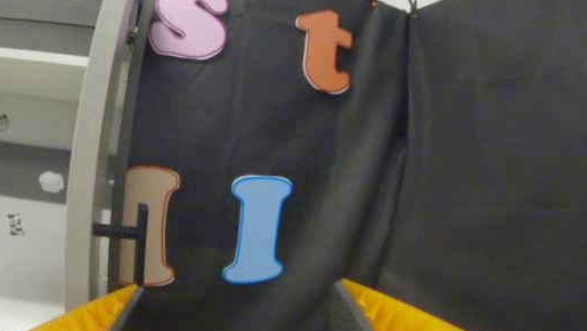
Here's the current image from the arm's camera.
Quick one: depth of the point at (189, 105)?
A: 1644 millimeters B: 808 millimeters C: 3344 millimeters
B

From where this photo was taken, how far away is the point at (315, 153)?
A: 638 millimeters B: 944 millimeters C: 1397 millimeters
B

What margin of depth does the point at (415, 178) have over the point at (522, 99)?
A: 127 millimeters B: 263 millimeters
B

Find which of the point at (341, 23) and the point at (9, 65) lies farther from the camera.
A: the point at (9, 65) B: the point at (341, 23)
B

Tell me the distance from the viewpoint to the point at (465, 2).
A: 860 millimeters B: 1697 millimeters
A

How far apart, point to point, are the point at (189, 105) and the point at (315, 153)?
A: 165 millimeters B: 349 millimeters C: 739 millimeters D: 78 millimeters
B

